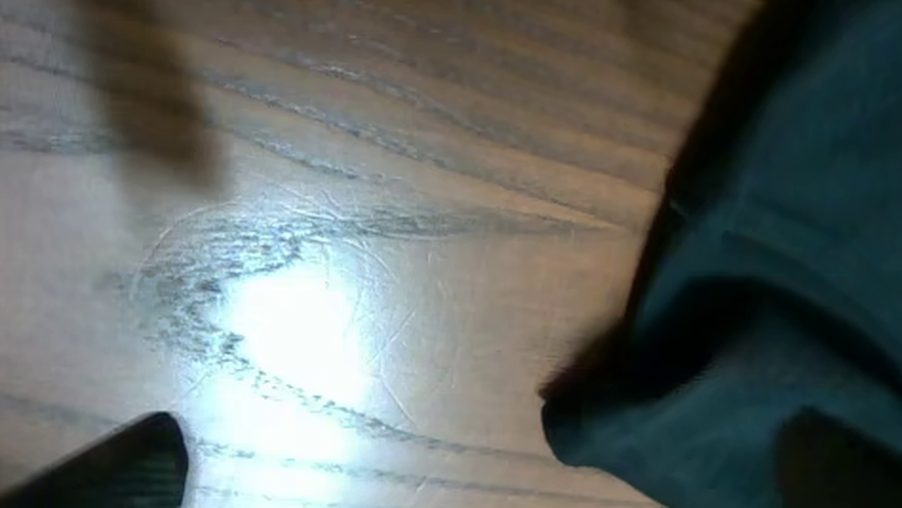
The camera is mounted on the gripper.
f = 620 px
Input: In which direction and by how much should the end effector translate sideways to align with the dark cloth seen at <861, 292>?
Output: Right: 11.7 centimeters
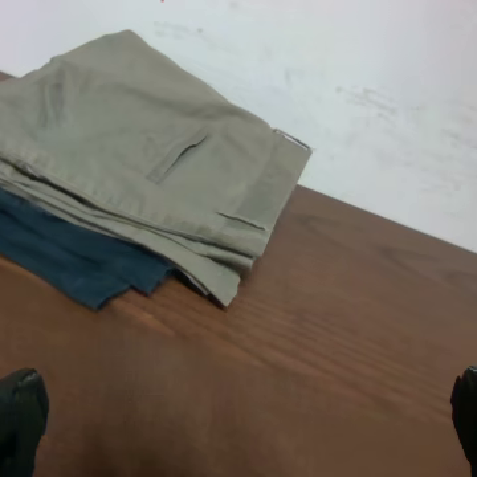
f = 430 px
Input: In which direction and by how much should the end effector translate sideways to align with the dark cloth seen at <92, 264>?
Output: Left: 11.8 centimeters
